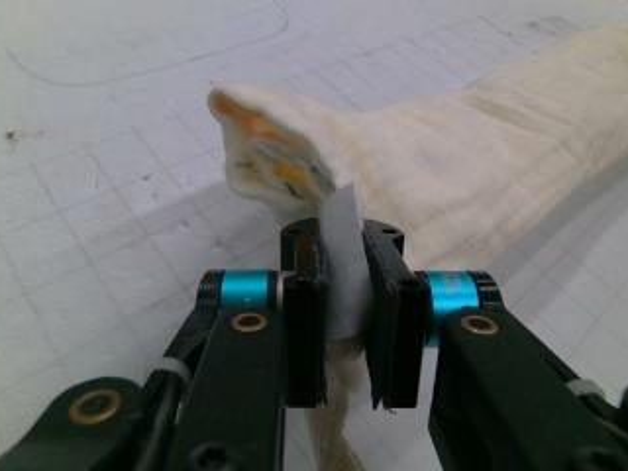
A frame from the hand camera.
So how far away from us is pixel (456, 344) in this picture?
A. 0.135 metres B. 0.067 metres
B
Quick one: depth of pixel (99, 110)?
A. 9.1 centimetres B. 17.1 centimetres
B
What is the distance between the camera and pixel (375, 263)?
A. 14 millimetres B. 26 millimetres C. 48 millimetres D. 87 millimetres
D
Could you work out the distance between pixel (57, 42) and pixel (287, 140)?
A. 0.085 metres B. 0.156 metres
B
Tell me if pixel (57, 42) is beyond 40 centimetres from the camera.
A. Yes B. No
B
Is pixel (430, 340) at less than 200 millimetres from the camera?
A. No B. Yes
B
